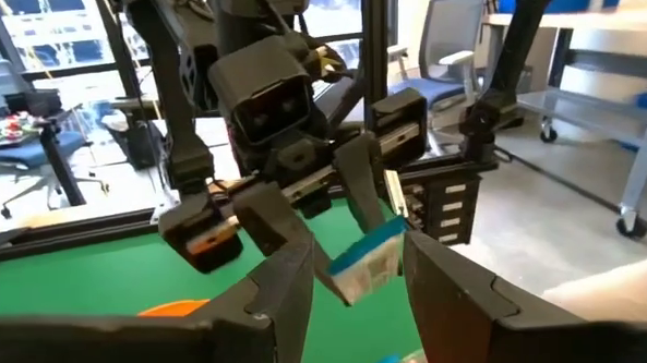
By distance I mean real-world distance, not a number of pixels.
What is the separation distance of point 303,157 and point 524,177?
2.563 metres

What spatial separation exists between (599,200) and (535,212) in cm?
39.5

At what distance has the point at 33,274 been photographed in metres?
0.565

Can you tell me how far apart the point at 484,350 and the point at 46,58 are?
143.09 inches

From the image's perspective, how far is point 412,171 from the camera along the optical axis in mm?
761

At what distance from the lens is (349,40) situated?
336.4 cm

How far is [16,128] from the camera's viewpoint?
1587 mm

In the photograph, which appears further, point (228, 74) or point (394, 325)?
point (394, 325)

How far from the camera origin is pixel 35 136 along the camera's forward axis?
166.4cm

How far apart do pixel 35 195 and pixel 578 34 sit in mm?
4046

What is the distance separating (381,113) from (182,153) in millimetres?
455

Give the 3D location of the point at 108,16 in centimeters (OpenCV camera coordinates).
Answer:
(-58.0, -44.4, 94.5)

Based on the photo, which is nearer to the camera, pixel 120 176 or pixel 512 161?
pixel 512 161

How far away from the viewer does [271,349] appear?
0.058 meters

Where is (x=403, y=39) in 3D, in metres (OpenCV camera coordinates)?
(0.736, -1.311, 3.295)

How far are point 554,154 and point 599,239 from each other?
101.6 centimetres

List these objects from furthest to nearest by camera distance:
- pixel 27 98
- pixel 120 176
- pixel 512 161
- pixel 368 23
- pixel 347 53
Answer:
pixel 347 53 → pixel 120 176 → pixel 512 161 → pixel 27 98 → pixel 368 23

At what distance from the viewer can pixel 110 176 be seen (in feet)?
9.730

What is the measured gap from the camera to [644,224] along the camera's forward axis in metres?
1.714

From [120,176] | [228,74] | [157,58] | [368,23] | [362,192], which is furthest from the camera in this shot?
[120,176]

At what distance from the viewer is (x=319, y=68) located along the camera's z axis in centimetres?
20.1

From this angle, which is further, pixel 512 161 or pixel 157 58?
pixel 512 161

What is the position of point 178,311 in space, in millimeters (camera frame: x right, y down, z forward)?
(-126, 113, 302)
